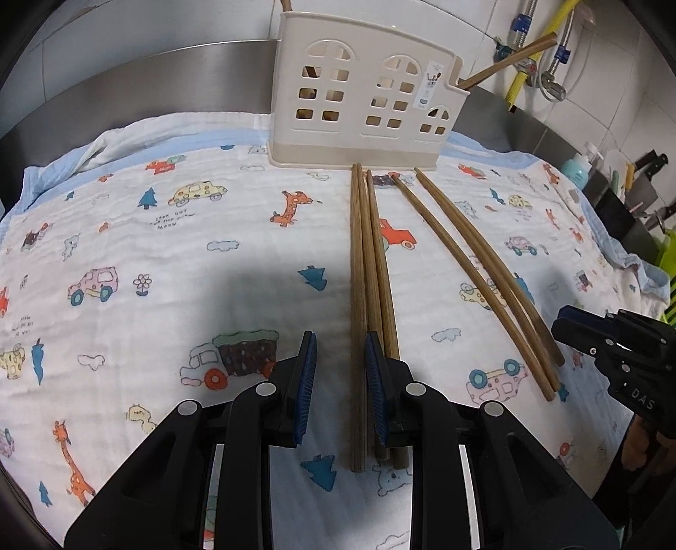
Q: Nearer to camera: point (x=441, y=411), or the cream house-shaped holder seen at (x=363, y=97)? Answer in a sentence.
A: Of point (x=441, y=411) and the cream house-shaped holder seen at (x=363, y=97), the one in front from the camera's view is point (x=441, y=411).
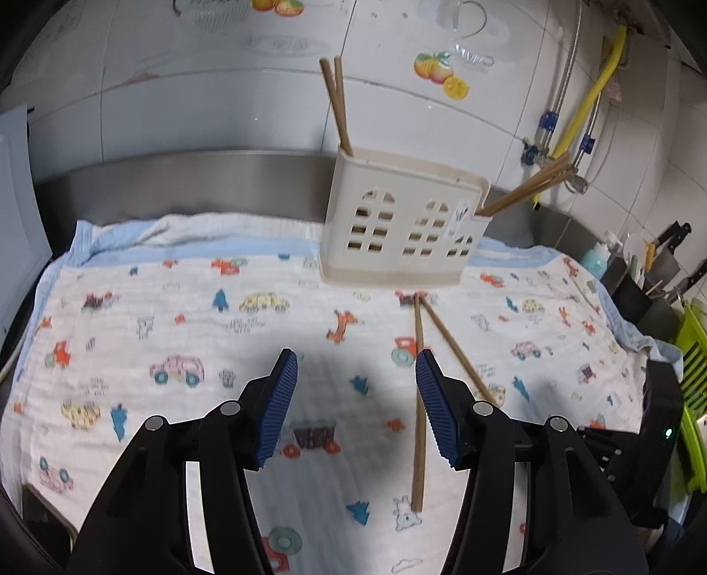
Q: Nearer to camera: point (x=151, y=260), or the printed cloth seen at (x=185, y=309)? Answer in a sentence.
A: Of point (x=151, y=260) and the printed cloth seen at (x=185, y=309), the one in front from the camera's view is the printed cloth seen at (x=185, y=309).
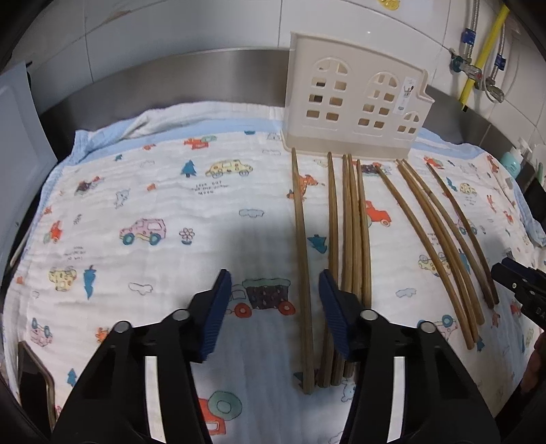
Q: Nearer to camera: the steel counter backsplash seen at (x=187, y=71), or the cartoon-print cloth seen at (x=153, y=205)? Answer in a sentence.
A: Of the steel counter backsplash seen at (x=187, y=71) and the cartoon-print cloth seen at (x=153, y=205), the one in front from the camera's view is the cartoon-print cloth.
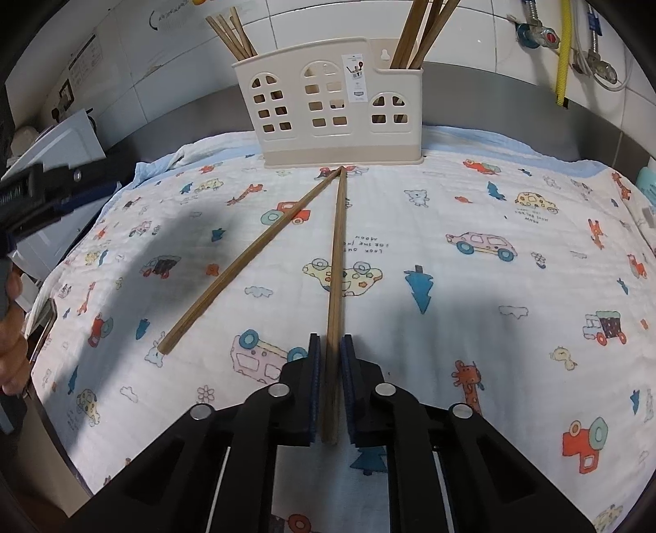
Q: Nearer to camera: the straight chopstick seen at (x=336, y=262), or point (x=118, y=253)? Answer in a sentence.
A: Of the straight chopstick seen at (x=336, y=262) and point (x=118, y=253), the one in front from the camera's view is the straight chopstick seen at (x=336, y=262).
